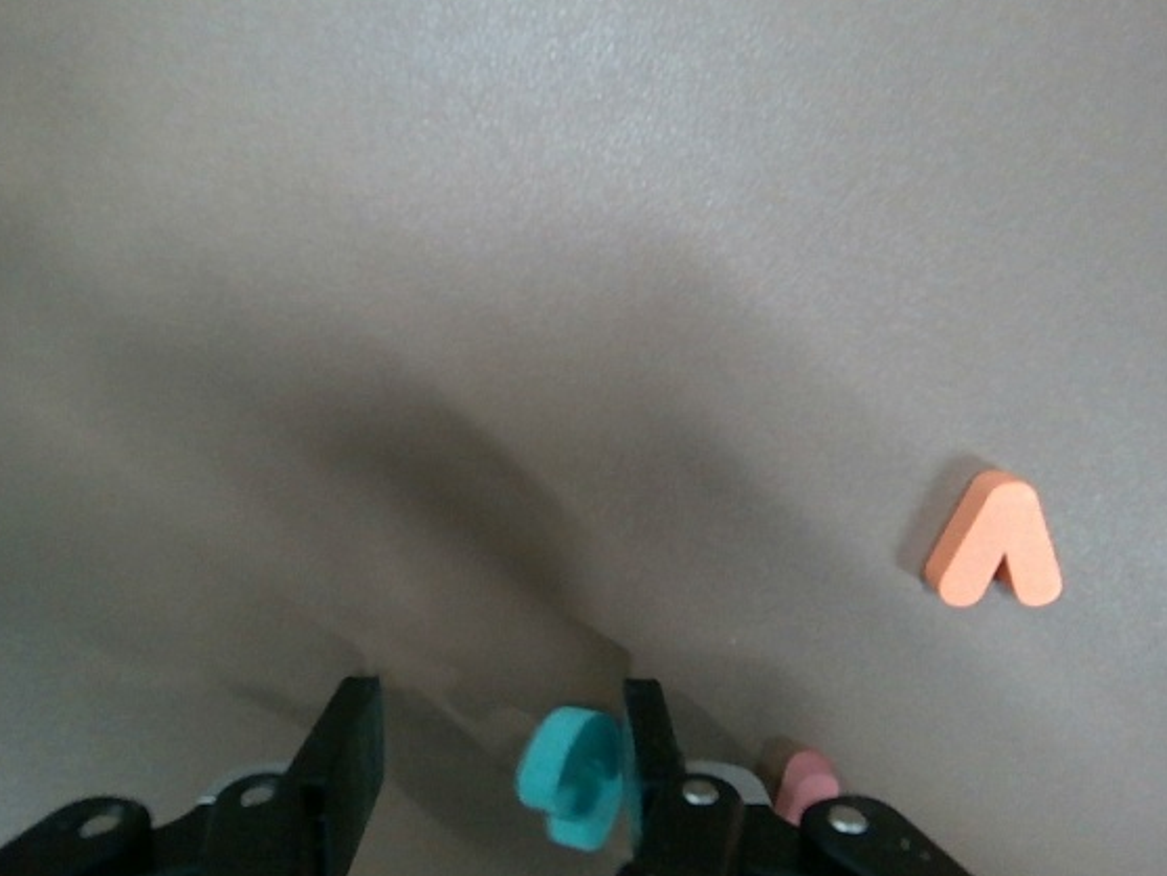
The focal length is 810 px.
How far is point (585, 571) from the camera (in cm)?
15.2
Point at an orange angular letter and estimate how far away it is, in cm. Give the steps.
Location: (996, 531)
Edge pixels: (990, 470), (993, 577)
Apparent size = √((993 − 990)² + (577 − 470)²) = 107 px
True size ≈ 1.9 cm
Distance from the camera = focal length × true size ÷ apparent size = 810 × 1.9 ÷ 107 = 14.4 cm
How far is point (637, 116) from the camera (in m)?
0.134
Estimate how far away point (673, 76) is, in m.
0.132
